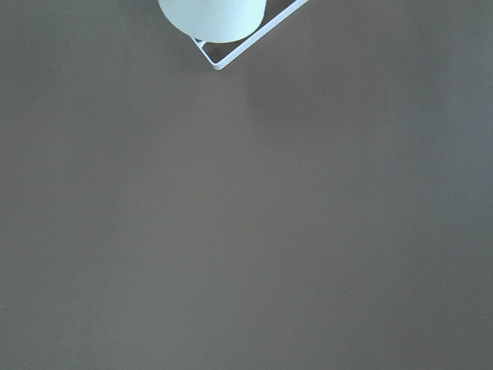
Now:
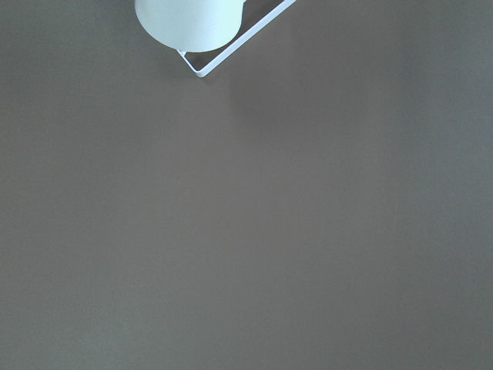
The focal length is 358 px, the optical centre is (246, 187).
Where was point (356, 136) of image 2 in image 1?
[374, 133]
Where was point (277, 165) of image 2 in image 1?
[294, 161]
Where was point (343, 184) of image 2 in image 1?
[361, 182]
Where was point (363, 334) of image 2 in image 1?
[377, 335]
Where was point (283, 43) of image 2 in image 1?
[303, 37]
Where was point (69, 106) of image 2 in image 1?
[84, 97]
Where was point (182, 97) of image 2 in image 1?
[199, 90]
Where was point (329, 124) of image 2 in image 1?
[347, 120]
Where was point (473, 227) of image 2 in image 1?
[491, 229]
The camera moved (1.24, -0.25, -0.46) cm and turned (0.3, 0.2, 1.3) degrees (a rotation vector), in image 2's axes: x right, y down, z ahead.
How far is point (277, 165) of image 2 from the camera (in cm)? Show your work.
Match in image 1: (294, 161)
Lens distortion: small
Corrected for the turn = (294, 161) rotated by (-0.3, -0.2, -1.3) degrees = (292, 162)
Shift in x = 292 - 277 = 15 px
Pixels from centre = 292 - 246 = 46 px
Depth = (focal length × move right - pixels from centre × move ahead) / shift = (358 × 1.24 - 46 × (-0.46)) / 15 = (443.92 - (-21.16)) / 15 = 465.08 / 15 = 31.0 cm
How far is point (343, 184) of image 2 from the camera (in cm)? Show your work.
Match in image 1: (361, 182)
Lens distortion: small
Corrected for the turn = (361, 182) rotated by (-0.3, -0.2, -1.3) degrees = (359, 181)
Shift in x = 359 - 343 = 16 px
Pixels from centre = 359 - 246 = 113 px
Depth = (focal length × move right - pixels from centre × move ahead) / shift = (358 × 1.24 - 113 × (-0.46)) / 16 = (443.92 - (-51.98)) / 16 = 495.9 / 16 = 31.0 cm
